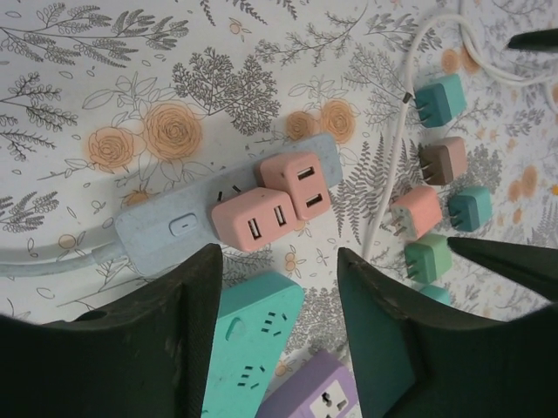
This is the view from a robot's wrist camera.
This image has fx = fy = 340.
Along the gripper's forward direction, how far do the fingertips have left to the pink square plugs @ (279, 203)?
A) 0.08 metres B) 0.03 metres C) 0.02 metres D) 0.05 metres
D
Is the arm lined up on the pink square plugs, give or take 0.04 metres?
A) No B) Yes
B
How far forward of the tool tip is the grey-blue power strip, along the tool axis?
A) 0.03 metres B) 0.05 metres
B
